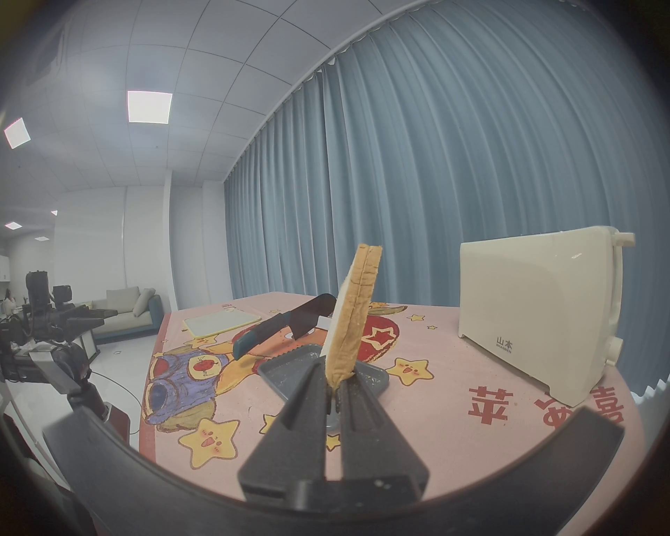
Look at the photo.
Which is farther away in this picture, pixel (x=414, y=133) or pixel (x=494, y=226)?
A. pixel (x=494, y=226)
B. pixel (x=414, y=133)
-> B.
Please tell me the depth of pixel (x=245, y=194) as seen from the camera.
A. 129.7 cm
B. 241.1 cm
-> B.
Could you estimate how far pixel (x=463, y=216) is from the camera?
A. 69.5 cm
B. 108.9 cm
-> A.
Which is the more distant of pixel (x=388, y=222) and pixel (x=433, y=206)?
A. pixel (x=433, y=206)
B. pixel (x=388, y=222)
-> B.
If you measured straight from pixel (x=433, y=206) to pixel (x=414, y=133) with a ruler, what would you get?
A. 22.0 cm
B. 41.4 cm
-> B.
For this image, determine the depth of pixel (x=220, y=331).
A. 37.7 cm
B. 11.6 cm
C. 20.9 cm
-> A.
